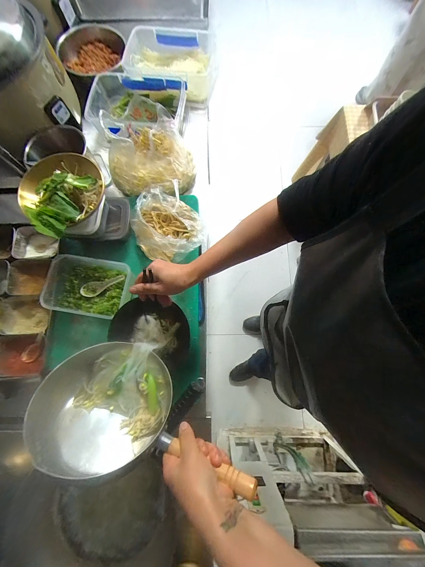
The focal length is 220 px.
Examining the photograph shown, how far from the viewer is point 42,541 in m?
0.491

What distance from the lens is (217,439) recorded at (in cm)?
123.8

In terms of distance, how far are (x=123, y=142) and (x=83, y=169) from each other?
0.405 ft

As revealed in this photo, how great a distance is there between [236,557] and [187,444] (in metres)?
0.124

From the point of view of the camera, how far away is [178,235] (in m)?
0.649

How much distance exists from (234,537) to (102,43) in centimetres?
135.3

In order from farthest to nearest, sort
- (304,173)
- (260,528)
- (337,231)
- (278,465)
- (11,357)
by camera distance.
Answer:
(304,173) → (278,465) → (11,357) → (260,528) → (337,231)

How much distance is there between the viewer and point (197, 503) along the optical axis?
269 millimetres

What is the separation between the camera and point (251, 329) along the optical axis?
54.27 inches

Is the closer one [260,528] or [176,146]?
[260,528]

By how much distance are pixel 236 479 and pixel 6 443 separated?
0.627m

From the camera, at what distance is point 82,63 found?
2.701 ft

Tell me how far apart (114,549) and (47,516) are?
0.562 ft

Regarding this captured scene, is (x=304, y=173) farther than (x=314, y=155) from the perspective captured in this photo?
Yes

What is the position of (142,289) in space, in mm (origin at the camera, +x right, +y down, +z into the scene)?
(-137, 12, 435)

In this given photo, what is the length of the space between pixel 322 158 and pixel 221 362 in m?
1.256

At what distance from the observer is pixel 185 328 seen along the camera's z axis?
58.6 centimetres

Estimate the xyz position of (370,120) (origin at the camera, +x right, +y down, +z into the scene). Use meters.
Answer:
(0.620, -0.638, 0.867)

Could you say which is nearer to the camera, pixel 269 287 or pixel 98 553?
pixel 98 553

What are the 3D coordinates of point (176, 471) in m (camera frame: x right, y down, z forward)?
(-0.050, 0.263, 0.310)

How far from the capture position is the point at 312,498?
1197mm

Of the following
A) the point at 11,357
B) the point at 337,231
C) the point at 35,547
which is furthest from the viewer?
the point at 11,357

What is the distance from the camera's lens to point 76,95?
2.433 feet
